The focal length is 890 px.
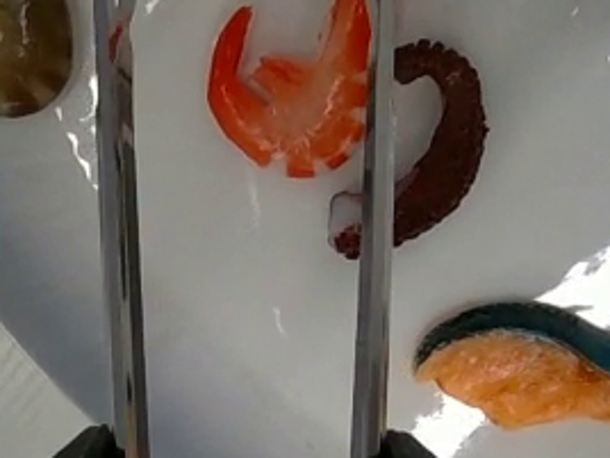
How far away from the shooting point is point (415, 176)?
246 millimetres

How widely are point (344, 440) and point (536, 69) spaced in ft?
0.393

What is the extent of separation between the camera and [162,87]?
0.256 meters

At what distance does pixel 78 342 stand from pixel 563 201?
0.143m

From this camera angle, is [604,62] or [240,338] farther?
[240,338]

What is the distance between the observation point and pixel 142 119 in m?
0.258

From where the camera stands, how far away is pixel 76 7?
0.252 metres

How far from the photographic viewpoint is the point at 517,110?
24.9 centimetres

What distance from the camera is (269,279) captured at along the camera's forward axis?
263 mm

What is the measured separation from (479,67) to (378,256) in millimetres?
57

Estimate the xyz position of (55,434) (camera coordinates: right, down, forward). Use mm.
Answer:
(-83, 68, 286)

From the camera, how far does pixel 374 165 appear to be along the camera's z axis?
0.249 meters

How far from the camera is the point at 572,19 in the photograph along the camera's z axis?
242mm

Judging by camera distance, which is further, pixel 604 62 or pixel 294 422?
pixel 294 422

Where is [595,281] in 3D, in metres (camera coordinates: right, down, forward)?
(0.082, 0.015, 0.256)

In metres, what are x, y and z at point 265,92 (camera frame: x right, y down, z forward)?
(-0.011, -0.037, 0.251)

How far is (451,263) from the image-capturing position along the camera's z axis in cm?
25.8

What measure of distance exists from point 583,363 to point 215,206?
0.115 metres

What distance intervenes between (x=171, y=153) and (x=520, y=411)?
12.5 cm

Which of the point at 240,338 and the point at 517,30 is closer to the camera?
the point at 517,30

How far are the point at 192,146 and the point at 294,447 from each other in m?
0.095
